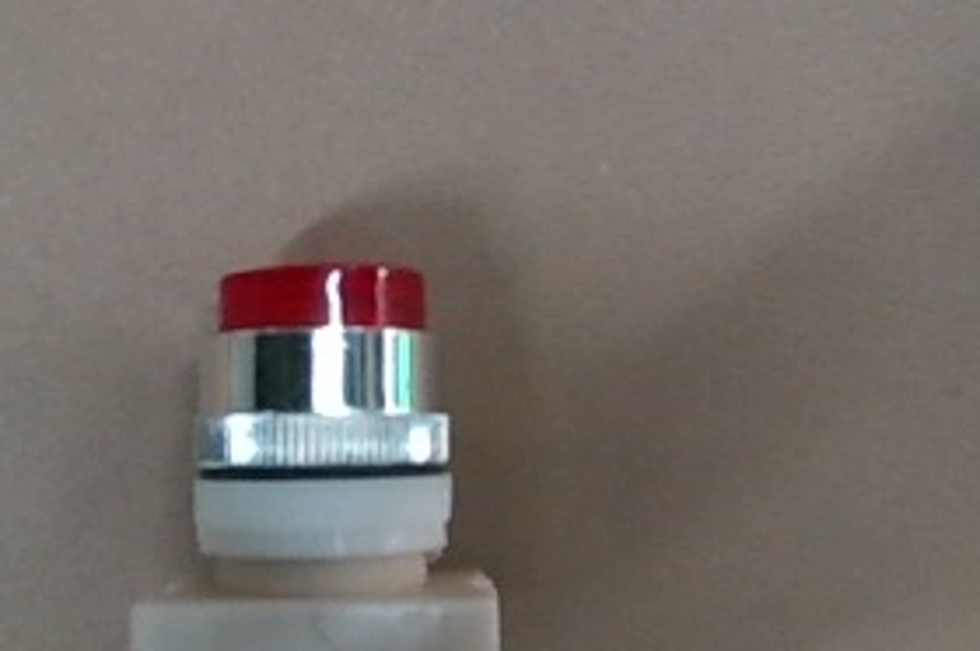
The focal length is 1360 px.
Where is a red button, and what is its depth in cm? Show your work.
Location: (271, 299)
Opposite edges: (221, 298), (424, 294)
Span in pixels = √((424 − 221)² + (298 − 294)²) = 203 px
True span ≈ 2.1 cm
Depth = focal length × true span / span in pixels = 1360 × 2.1 / 203 = 14.1 cm
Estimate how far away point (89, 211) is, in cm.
16.0
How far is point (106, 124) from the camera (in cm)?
15.8
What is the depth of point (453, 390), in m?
0.162
